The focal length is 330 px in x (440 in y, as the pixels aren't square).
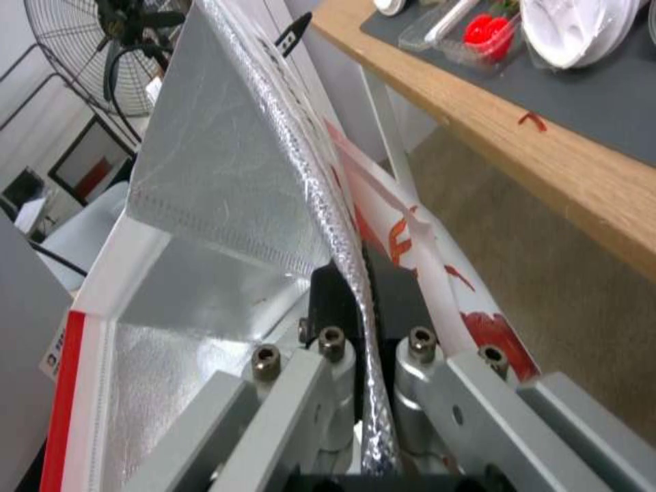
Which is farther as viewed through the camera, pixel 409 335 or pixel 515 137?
pixel 515 137

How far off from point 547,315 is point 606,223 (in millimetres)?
842

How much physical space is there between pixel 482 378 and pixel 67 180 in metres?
2.89

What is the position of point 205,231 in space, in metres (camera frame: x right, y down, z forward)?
(-0.081, -0.008, 0.215)

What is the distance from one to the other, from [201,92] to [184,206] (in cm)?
5.6

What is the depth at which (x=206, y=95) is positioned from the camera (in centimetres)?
18.4

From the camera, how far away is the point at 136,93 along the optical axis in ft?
4.40

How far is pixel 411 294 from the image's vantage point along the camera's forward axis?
0.11 meters

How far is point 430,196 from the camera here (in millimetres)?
1409

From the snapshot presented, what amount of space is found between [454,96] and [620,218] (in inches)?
7.94

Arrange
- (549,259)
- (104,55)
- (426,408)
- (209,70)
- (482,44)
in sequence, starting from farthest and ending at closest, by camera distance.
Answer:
(104,55) > (549,259) > (482,44) > (209,70) > (426,408)

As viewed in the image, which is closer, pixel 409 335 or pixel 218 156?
pixel 409 335

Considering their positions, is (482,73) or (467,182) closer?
(482,73)

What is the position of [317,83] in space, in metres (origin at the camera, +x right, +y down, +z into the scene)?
(-0.058, -0.561, 1.501)

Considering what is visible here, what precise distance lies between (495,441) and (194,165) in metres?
0.19

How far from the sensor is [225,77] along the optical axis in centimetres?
18.1

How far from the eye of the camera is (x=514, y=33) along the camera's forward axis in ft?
1.04

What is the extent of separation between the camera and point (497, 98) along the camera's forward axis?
1.076 feet

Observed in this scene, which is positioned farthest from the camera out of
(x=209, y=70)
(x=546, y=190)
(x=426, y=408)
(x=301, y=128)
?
(x=546, y=190)

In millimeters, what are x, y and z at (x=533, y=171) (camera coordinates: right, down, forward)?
(165, -47, 266)

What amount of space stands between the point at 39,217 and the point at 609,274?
295.5cm

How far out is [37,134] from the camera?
3.06 m

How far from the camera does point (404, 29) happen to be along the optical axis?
1.762 ft
